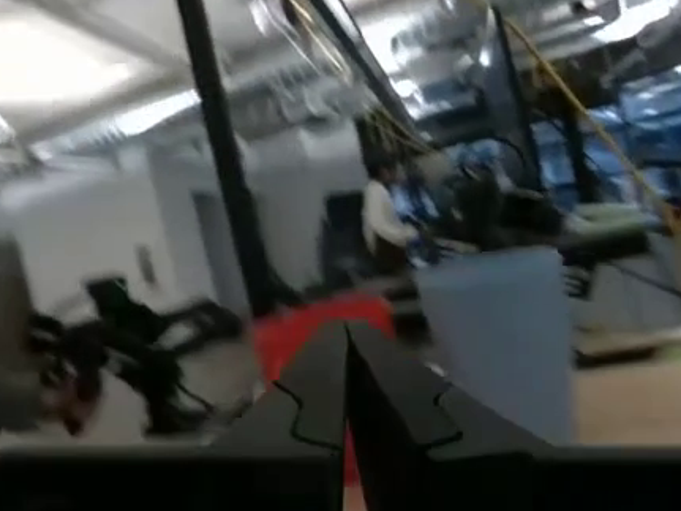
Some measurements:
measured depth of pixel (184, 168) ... 524.0 cm
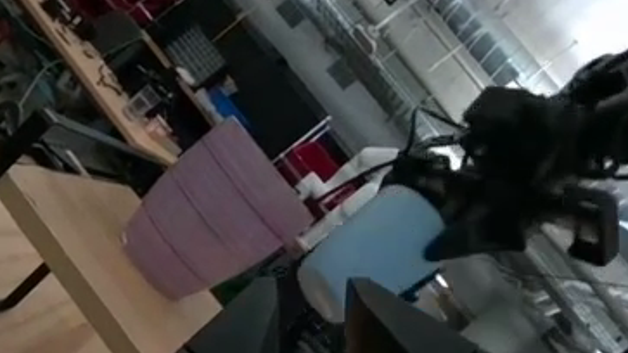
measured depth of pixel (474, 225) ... 43.9 cm
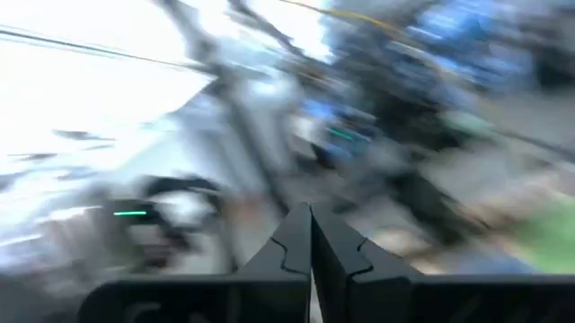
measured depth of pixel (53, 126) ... 284.0 cm
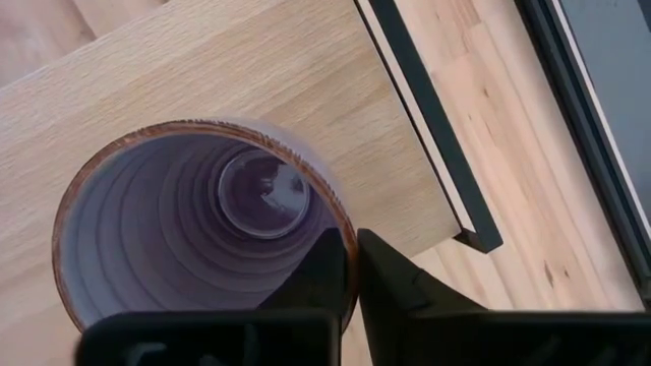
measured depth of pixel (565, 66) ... 34.4 cm
